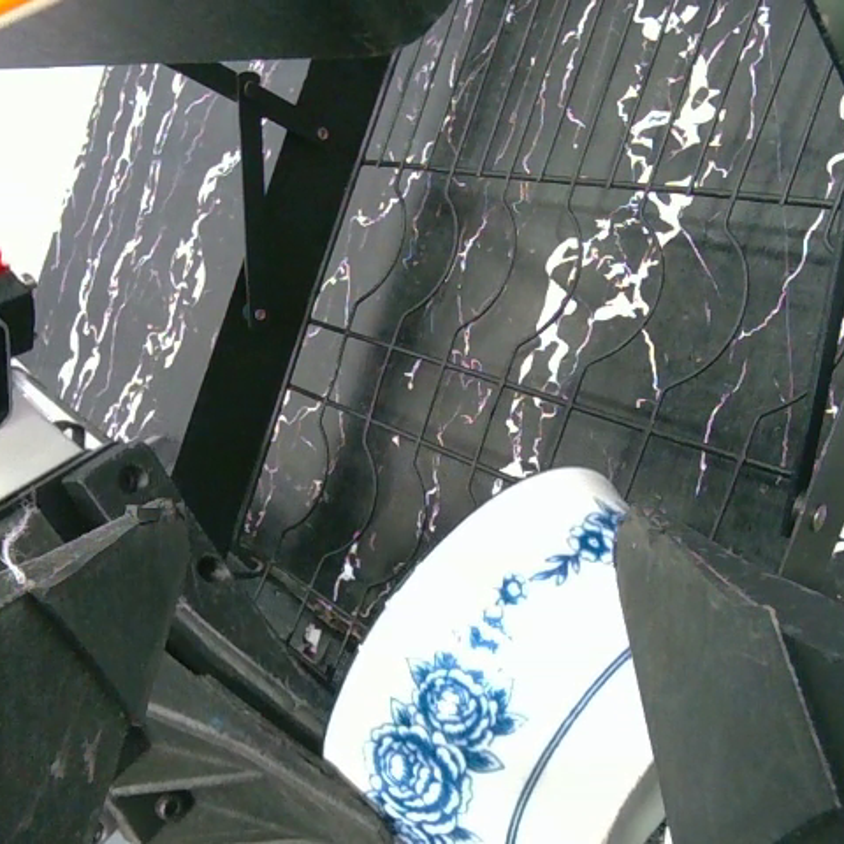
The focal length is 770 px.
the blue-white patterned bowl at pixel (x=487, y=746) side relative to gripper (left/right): right
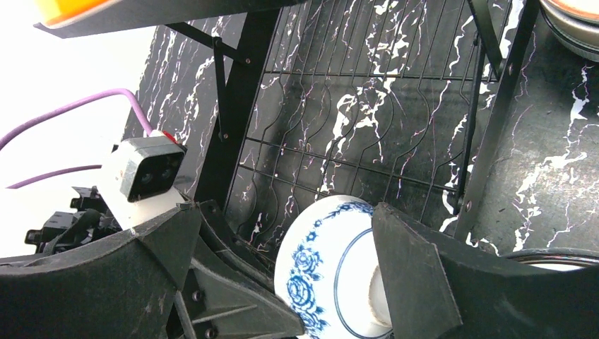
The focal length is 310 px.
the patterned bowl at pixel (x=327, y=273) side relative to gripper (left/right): right
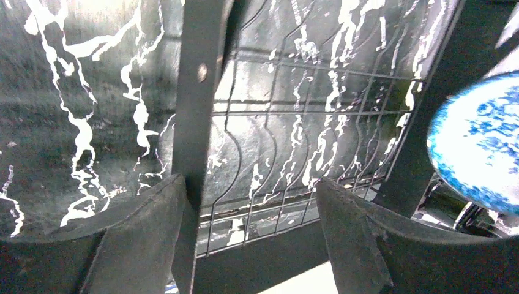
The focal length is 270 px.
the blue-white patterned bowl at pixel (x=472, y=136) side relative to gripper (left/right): right
